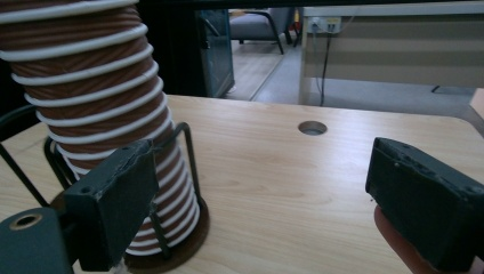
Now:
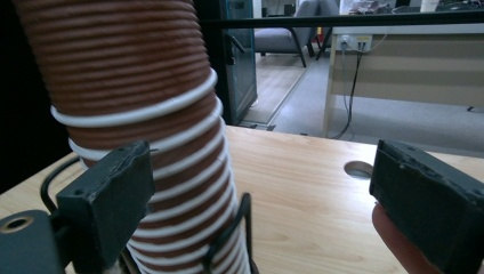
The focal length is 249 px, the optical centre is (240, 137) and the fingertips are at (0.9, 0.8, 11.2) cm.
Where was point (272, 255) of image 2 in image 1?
[222, 197]
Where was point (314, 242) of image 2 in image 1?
[262, 185]
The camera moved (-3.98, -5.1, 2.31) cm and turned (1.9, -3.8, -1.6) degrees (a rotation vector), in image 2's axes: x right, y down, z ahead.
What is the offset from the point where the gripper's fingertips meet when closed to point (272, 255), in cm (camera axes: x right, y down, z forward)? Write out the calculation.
Match in image 1: (222, 197)
Lens distortion: small
Corrected for the turn = (222, 197) rotated by (-1.9, 3.8, 1.6) degrees = (237, 205)
Shift in y = 205 - 255 = -50 px
Pixels from centre = 205 - 137 = 68 px
Depth = (focal length * move down - pixels from centre * move ahead) / shift = (249 * (-5.1) - 68 * 2.31) / (-50) = (-1269.9 - 157.08) / (-50) = -1426.98 / (-50) = 28.5 cm
Right of the camera = (x - centre x) * depth / focal length = (272 - 240) * 28.5 / 249 = 3.7 cm
Down from the camera = (y - centre y) * depth / focal length = (255 - 137) * 28.5 / 249 = 13.5 cm
From the fingertips = (right, down, depth) - fingertips = (3.7, 13.5, 28.5) - (0.9, 0.8, 11.2) = (2.8, 12.7, 17.3) cm
Between the fingers? no
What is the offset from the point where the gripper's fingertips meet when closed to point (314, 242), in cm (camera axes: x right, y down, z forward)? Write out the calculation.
Match in image 1: (262, 185)
Lens distortion: small
Corrected for the turn = (262, 185) rotated by (-1.9, 3.8, 1.6) degrees = (277, 195)
Shift in y = 195 - 242 = -47 px
Pixels from centre = 195 - 137 = 58 px
Depth = (focal length * move down - pixels from centre * move ahead) / shift = (249 * (-5.1) - 58 * 2.31) / (-47) = (-1269.9 - 133.98) / (-47) = -1403.88 / (-47) = 29.9 cm
Right of the camera = (x - centre x) * depth / focal length = (314 - 240) * 29.9 / 249 = 8.9 cm
Down from the camera = (y - centre y) * depth / focal length = (242 - 137) * 29.9 / 249 = 12.6 cm
From the fingertips = (right, down, depth) - fingertips = (8.9, 12.6, 29.9) - (0.9, 0.8, 11.2) = (8.0, 11.8, 18.7) cm
Between the fingers? no
